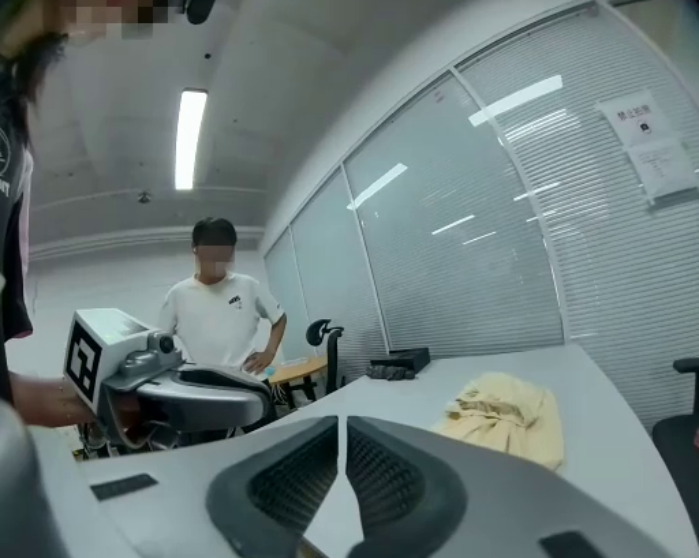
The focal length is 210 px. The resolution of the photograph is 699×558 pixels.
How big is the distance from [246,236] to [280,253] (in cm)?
70.7

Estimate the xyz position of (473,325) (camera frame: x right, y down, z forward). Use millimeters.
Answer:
(643, 227, 960)

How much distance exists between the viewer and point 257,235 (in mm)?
2858

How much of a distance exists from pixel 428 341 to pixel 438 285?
344 mm

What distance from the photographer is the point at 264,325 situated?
2718 mm

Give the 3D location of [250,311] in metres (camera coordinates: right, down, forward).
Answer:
(-0.453, 0.142, 0.883)

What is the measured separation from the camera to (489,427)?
1.018ft

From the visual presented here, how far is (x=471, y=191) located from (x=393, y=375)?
974 millimetres

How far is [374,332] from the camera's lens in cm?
147.2

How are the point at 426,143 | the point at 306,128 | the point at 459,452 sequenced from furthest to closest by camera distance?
the point at 306,128 → the point at 426,143 → the point at 459,452

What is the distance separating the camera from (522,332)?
776 millimetres

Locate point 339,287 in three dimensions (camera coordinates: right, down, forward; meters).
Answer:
(-0.087, 0.069, 1.748)

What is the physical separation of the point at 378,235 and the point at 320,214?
0.738m

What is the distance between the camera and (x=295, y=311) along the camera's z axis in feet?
7.755

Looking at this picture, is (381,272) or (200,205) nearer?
(381,272)

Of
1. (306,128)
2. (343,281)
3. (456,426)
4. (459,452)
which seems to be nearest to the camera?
(459,452)

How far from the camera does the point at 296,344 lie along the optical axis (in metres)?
2.393

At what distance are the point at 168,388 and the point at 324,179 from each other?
192.5 cm

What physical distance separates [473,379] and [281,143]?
9.943 feet

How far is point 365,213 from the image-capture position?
1.489m

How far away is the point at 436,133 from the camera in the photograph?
1045mm

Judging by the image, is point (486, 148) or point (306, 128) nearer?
point (486, 148)
